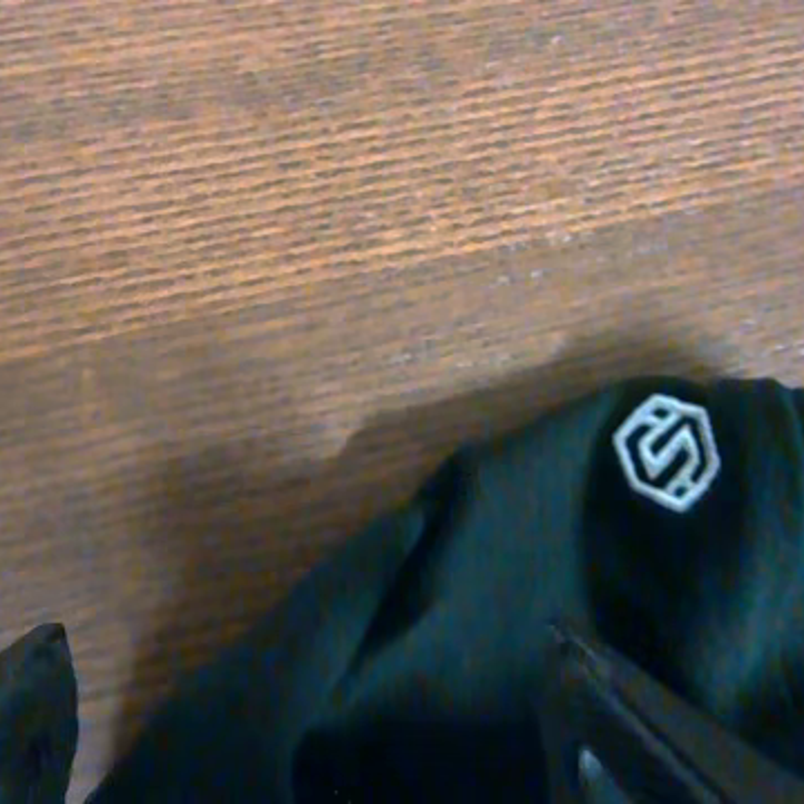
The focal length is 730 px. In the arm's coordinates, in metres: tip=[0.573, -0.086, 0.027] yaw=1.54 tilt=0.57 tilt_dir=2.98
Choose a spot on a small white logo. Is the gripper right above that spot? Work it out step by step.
Small white logo: pixel (664, 447)
Where the gripper would land: (295, 631)
Offset right in the picture ≈ 0.061 m
Offset up in the picture ≈ 0.029 m
Picture right, in the arm's axes = (cos(yaw), sin(yaw)) = (cos(1.54), sin(1.54)) = (0.031, 1.000)
Picture up, in the arm's axes = (-sin(yaw), cos(yaw)) = (-1.000, 0.031)
Move = offset right · picture right + offset up · picture up = 0.061 · (0.031, 1.000) + 0.029 · (-1.000, 0.031) = (-0.027, 0.062) m
New position = tip + move = (0.573, -0.086) + (-0.027, 0.062) = (0.546, -0.024) m
Distance to move = √((-0.027)² + 0.062²) = 0.068 m
Lined up (within 0.02 m)? 0.068 ≥ 0.02, so no
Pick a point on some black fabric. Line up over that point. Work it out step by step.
Black fabric: pixel (367, 702)
Where the gripper would land: (295, 631)
Offset right in the picture ≈ 0.012 m
Offset up in the picture ≈ -0.013 m
Picture right, in the arm's axes = (cos(yaw), sin(yaw)) = (cos(1.54), sin(1.54)) = (0.031, 1.000)
Picture up, in the arm's axes = (-sin(yaw), cos(yaw)) = (-1.000, 0.031)
Move = offset right · picture right + offset up · picture up = 0.012 · (0.031, 1.000) + (-0.013) · (-1.000, 0.031) = (0.013, 0.012) m
New position = tip + move = (0.573, -0.086) + (0.013, 0.012) = (0.586, -0.074) m
Distance to move = √(0.013² + 0.012²) = 0.018 m
Lined up already (within 0.02 m)? 0.018 < 0.02, so yes
